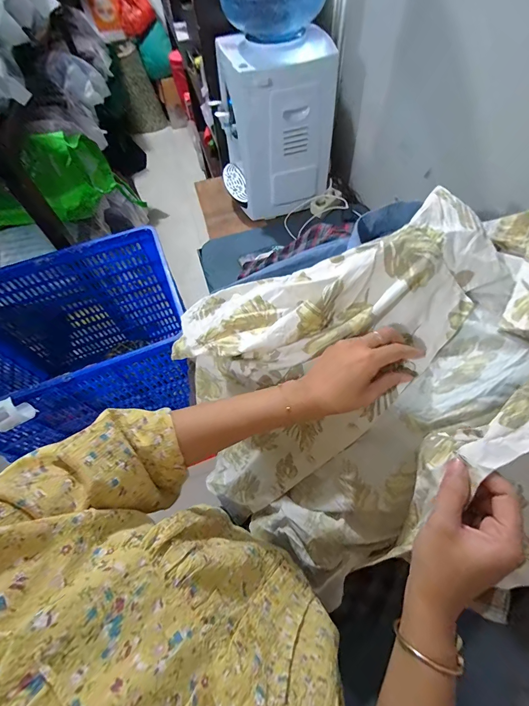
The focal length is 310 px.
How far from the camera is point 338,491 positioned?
41.9 centimetres

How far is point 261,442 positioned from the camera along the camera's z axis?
0.498 meters

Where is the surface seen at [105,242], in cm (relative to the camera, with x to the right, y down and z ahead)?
(-45.0, -31.3, 88.8)

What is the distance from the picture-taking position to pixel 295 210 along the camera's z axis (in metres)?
1.121

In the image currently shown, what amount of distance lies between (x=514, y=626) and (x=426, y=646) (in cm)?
42.1

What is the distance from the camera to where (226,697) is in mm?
198

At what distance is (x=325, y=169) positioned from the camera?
3.397 feet

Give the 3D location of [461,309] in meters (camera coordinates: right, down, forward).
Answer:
(0.218, -0.048, 0.348)

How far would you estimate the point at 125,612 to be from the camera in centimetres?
19.9

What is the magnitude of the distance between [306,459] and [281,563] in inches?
5.44

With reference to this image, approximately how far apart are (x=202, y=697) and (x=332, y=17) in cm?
148.6

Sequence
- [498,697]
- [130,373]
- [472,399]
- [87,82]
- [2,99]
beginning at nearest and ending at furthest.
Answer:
[472,399] → [498,697] → [130,373] → [2,99] → [87,82]

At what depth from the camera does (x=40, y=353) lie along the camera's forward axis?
3.622 ft

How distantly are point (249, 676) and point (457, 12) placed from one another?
1061 millimetres

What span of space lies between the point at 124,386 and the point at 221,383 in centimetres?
37.9

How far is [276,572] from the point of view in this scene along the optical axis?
1.146 feet

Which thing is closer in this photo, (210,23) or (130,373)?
(130,373)

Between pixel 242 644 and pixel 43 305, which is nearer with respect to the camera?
pixel 242 644

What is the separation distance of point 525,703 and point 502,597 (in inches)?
5.10

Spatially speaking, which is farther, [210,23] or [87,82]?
[87,82]

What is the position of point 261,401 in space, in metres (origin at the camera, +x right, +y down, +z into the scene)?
(-0.004, 0.052, 0.340)

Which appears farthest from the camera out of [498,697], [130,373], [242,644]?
[130,373]

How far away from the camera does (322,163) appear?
1017mm
